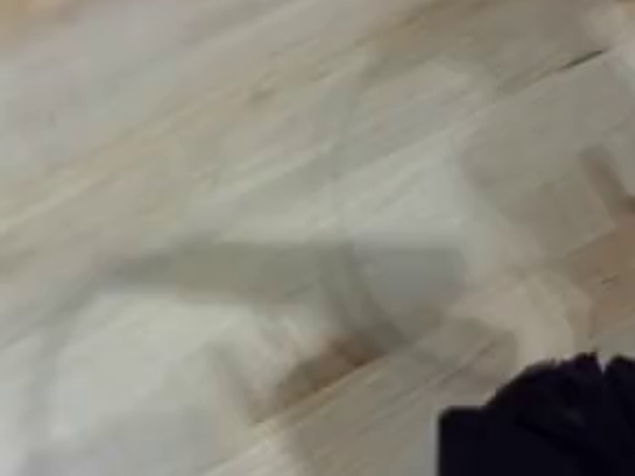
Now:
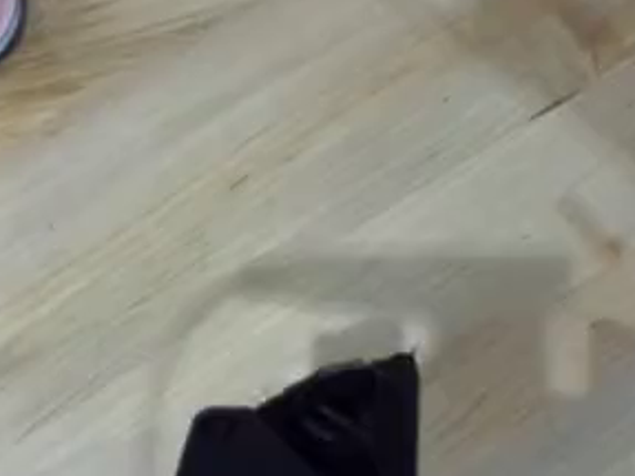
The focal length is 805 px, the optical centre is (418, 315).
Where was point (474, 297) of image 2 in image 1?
[495, 241]
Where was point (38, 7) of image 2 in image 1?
out of view
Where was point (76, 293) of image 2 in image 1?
[76, 194]
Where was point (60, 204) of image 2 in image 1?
[66, 97]
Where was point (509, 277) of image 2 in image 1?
[531, 225]
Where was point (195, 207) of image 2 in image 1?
[214, 116]
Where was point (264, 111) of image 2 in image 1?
[295, 24]
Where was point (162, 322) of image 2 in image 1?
[169, 234]
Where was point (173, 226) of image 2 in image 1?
[189, 135]
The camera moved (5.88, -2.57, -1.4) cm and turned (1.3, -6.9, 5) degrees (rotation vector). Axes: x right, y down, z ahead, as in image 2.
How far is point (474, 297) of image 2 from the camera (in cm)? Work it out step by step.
Same point in image 1: (495, 241)
Lens distortion: small
Without the rotation = (495, 241) rotated by (-1.3, 6.9, -5) degrees = (588, 247)
Shift in x = 588 - 474 = 114 px
Pixels from centre = 588 - 418 = 170 px
Depth = (focal length * move right - pixels from centre * move ahead) / shift = (805 * 5.88 - 170 * (-1.4)) / 114 = (4733.4 - (-238)) / 114 = 4971.4 / 114 = 43.6 cm
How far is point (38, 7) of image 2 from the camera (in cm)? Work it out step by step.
Same point in image 1: out of view, so can't triangulate
Depth by eye: about 43.8 cm
